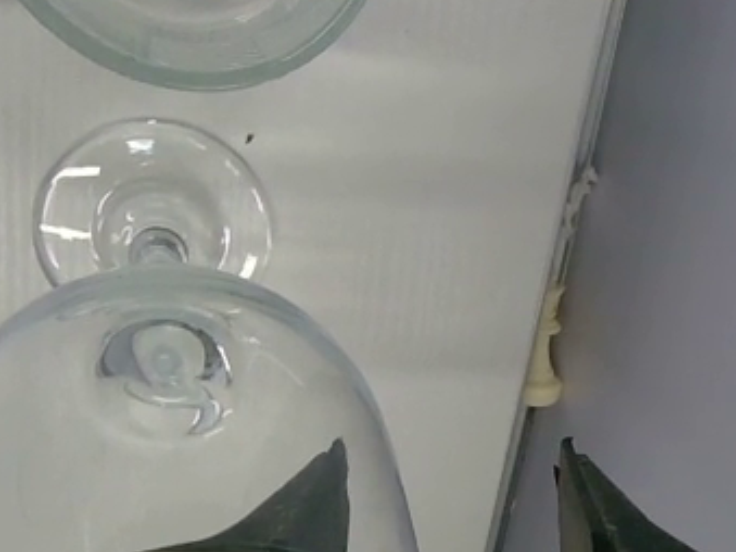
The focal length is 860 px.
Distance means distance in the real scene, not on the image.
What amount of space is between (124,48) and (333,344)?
0.117 m

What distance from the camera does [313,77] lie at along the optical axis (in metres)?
0.272

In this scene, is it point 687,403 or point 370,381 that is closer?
point 687,403

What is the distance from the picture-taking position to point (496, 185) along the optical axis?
0.300 metres

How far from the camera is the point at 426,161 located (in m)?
0.291

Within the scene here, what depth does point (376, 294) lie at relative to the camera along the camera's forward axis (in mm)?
305

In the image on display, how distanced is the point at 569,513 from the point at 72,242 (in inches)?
8.11

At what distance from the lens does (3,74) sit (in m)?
0.254

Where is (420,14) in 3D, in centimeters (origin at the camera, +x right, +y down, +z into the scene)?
(1.7, -8.1, 27.2)

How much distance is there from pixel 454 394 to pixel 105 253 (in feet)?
0.446

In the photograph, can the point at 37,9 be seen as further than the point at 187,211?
No

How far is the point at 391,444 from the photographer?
1.090 feet

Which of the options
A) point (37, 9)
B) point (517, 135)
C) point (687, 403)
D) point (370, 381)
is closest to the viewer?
point (37, 9)

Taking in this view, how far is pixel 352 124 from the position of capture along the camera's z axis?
28.1 cm

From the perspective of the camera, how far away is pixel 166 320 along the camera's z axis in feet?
0.919

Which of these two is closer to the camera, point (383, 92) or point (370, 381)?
point (383, 92)

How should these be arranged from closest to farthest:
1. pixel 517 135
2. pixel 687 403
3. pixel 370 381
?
pixel 687 403
pixel 517 135
pixel 370 381

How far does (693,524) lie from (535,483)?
0.098 meters

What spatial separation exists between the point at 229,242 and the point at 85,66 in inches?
2.52

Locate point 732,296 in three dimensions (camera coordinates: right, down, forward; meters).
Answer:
(0.113, 0.006, 0.254)

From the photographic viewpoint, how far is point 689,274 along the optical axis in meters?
0.274

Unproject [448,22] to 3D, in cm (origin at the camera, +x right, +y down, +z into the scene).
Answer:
(2.6, -7.9, 27.5)

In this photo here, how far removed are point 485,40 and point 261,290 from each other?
11.0 cm
